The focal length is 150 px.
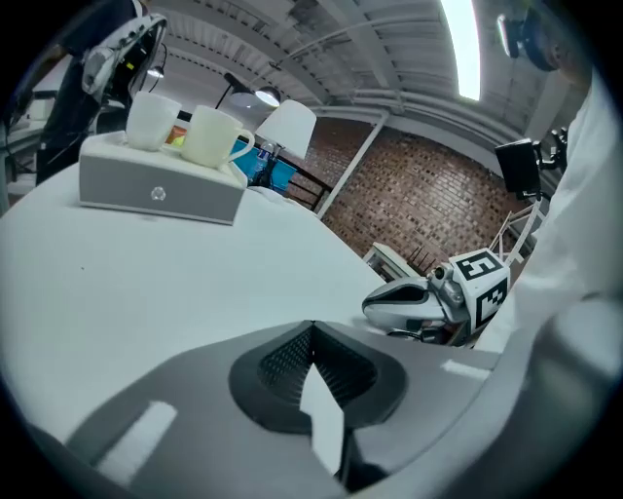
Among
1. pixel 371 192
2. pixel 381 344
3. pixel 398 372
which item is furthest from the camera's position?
pixel 371 192

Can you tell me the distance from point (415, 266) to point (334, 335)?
184.3 centimetres

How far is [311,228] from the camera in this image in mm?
481

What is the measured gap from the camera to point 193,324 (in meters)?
0.09

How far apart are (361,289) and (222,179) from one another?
0.33m

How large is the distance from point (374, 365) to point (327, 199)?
2.52 metres

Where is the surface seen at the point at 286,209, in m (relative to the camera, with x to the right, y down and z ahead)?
(-0.090, -0.145, 0.508)

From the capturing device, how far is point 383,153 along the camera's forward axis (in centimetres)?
185.7

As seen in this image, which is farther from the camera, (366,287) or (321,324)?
(366,287)

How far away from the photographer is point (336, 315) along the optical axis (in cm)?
19.7

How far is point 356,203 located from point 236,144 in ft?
6.16

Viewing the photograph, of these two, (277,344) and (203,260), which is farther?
(203,260)

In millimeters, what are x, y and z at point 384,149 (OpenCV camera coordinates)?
(1090, -1518, 1847)

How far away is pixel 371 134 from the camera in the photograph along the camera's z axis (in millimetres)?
1895

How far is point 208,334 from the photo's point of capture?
3.64 inches

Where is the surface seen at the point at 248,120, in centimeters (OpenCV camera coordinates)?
(-209.6, -429.9, 372.7)

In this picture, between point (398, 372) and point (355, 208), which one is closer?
point (398, 372)

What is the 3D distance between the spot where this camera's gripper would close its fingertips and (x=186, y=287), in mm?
126

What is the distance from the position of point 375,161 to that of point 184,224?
247.7 cm

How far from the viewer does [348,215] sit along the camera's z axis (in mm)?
2205

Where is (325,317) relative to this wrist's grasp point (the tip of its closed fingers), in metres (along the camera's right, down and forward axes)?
(0.010, 0.035, 0.073)

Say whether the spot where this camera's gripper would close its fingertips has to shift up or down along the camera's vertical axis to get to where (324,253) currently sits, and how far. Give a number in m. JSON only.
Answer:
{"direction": "up", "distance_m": 0.043}

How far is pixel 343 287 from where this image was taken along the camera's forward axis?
10.80 inches

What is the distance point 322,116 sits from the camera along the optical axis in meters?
2.65

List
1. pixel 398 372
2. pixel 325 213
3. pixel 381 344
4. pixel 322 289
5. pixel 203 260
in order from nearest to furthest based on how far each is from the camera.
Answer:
pixel 398 372 < pixel 381 344 < pixel 203 260 < pixel 322 289 < pixel 325 213

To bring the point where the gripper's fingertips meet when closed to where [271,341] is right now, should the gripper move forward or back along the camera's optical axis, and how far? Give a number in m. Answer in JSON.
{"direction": "back", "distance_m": 0.038}

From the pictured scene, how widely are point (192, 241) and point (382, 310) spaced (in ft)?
0.85
